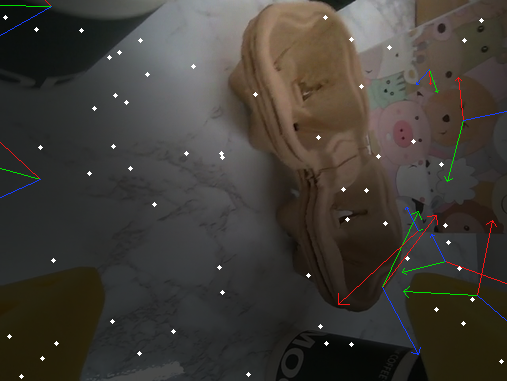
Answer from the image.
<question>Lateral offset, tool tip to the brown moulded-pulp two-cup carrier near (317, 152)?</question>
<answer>40 mm right</answer>
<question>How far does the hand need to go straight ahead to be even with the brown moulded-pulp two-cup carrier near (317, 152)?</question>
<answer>Approximately 125 mm</answer>
